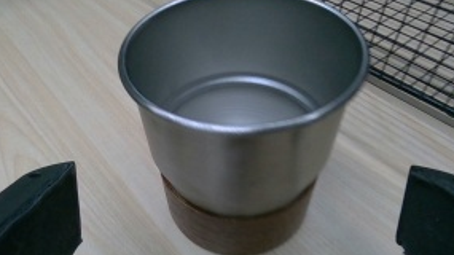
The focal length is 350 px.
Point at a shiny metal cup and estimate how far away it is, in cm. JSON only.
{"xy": [244, 58], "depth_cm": 15.3}
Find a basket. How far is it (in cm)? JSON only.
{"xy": [448, 58], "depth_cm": 23.1}
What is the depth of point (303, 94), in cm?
14.8
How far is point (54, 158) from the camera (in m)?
0.20
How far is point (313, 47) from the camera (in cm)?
13.3
